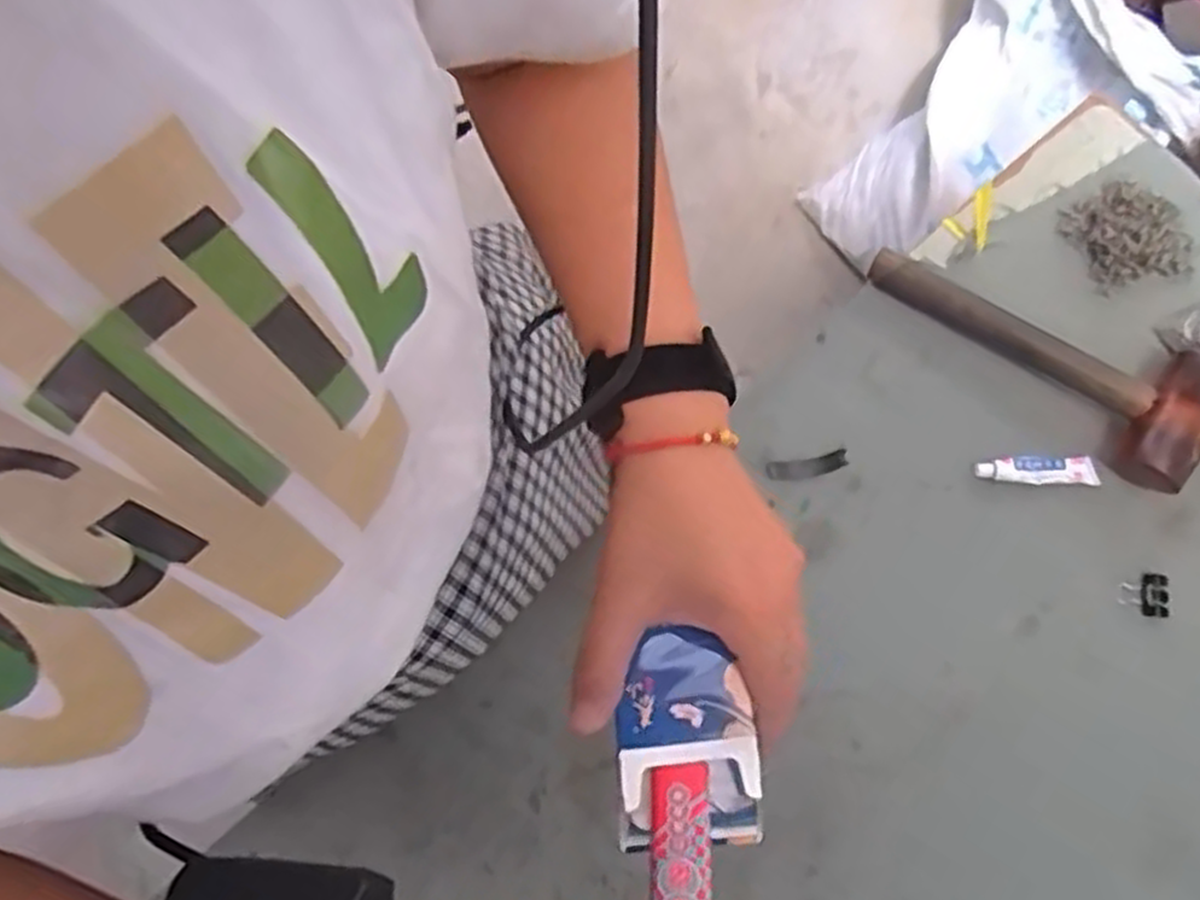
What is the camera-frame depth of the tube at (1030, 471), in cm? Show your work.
Edge pixels: (974, 471), (1096, 471)
Actual size across the view ≈ 9.6 cm
Size in the image = 1096 − 974 = 122 px
Focal length ≈ 880 px
Depth = focal length × actual size / size in the image = 880 × 9.6 / 122 = 69.2 cm
